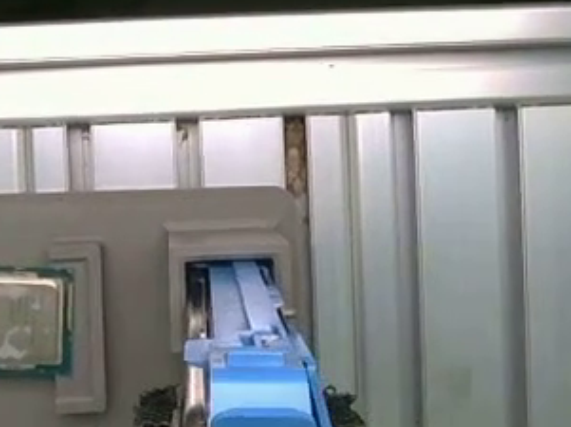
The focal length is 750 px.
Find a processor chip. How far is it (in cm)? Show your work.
Pixel: (19, 323)
Opposite edges: (16, 373), (19, 271)
Apparent span = √((19 − 16)² + (373 − 271)²) = 102 px
Physical span ≈ 3.5 cm
Depth = focal length × physical span ÷ apparent span = 750 × 3.5 ÷ 102 = 25.7 cm
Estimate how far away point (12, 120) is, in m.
0.274
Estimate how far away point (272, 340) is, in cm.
15.1
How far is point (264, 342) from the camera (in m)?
0.151
